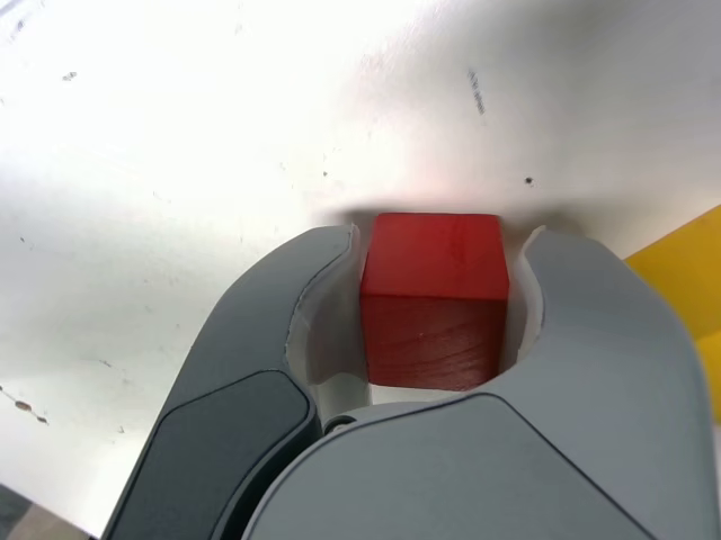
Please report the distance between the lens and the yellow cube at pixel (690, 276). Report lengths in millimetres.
Around 123 millimetres.
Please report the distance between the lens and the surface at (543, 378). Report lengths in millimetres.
Around 64 millimetres.
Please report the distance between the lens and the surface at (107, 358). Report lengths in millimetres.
Around 234 millimetres.
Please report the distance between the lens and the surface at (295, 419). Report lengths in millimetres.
Around 68 millimetres.
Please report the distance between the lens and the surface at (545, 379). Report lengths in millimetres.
Around 64 millimetres.
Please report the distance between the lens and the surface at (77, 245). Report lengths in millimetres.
Around 183 millimetres.
